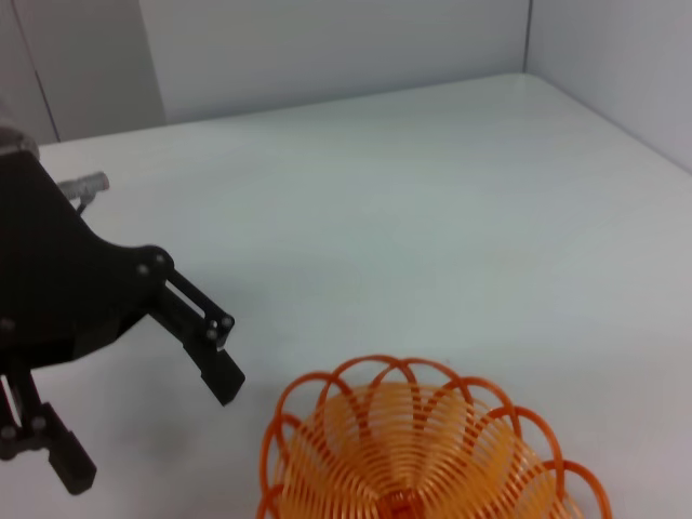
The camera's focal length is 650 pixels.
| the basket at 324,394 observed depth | 30 cm. |
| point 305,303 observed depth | 42 cm. |
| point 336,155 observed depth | 59 cm. |
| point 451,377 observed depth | 30 cm. |
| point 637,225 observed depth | 47 cm. |
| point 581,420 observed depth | 33 cm. |
